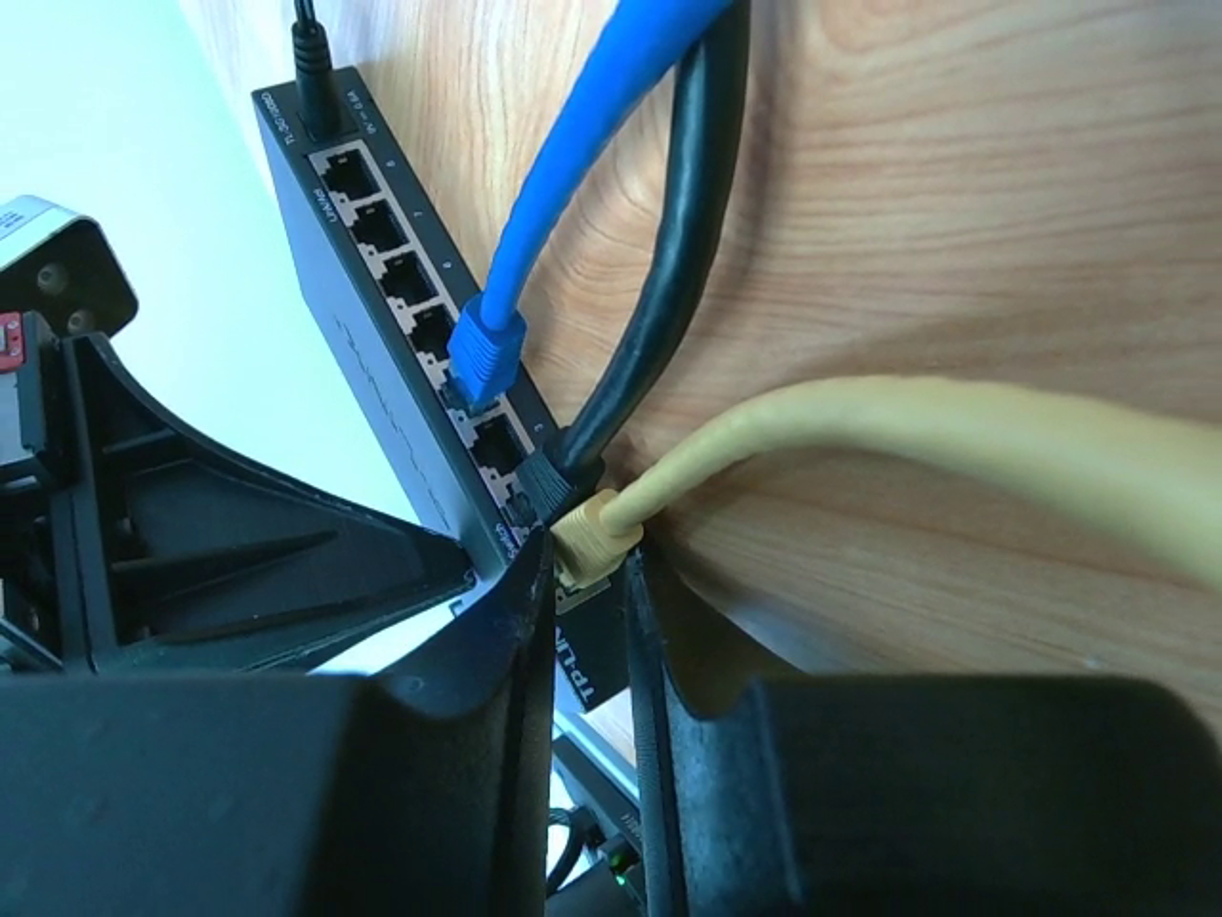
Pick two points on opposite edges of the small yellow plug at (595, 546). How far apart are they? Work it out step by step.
True size ≈ 1.3 cm
Opposite edges: (571, 511), (612, 570)
Apparent size = √((612 − 571)² + (570 − 511)²) = 72 px
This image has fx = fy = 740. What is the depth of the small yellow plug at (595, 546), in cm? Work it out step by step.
Depth = focal length × true size ÷ apparent size = 740 × 1.3 ÷ 72 = 13.4 cm
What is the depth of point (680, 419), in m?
0.113
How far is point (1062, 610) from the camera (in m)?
0.066
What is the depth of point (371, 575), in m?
0.184
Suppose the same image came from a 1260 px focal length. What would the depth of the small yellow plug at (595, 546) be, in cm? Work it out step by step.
Depth = focal length × true size ÷ apparent size = 1260 × 1.3 ÷ 72 = 22.8 cm
